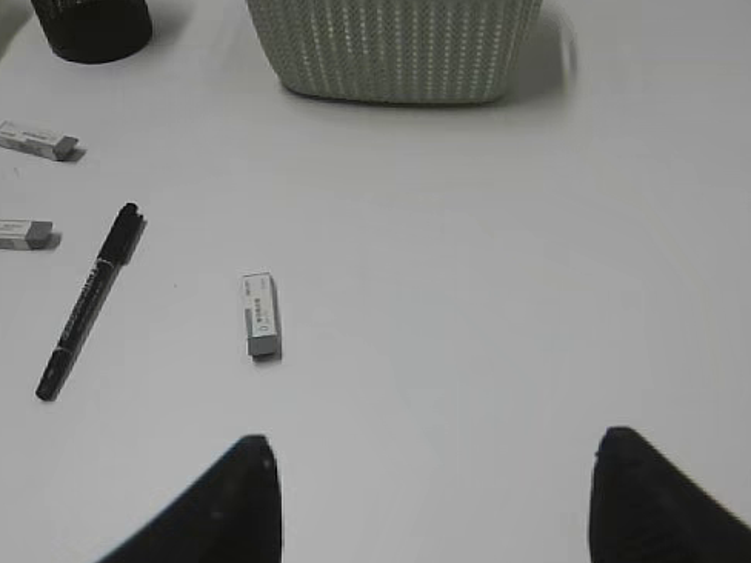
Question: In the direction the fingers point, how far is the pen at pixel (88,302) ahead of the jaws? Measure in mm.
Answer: 293

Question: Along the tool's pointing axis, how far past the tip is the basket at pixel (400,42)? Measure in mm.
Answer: 429

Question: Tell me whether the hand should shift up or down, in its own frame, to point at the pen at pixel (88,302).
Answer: down

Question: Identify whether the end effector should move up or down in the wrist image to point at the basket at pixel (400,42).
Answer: up

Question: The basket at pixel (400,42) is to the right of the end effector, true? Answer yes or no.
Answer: No

